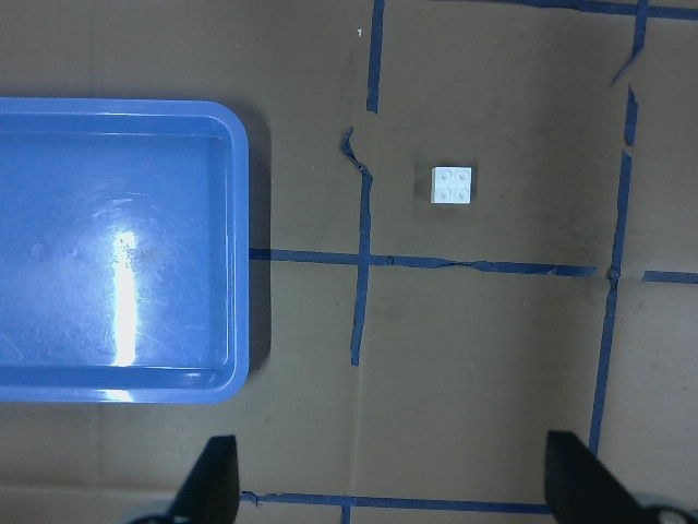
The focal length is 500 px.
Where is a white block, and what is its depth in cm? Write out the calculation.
Pixel: (449, 182)
Opposite edges: (432, 185), (470, 185)
Size in the image = 470 − 432 = 38 px
True size ≈ 3.4 cm
Depth = focal length × true size ÷ size in the image = 500 × 3.4 ÷ 38 = 44.7 cm
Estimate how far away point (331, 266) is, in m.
0.473
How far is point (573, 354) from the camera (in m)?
0.488
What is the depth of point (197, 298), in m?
0.473
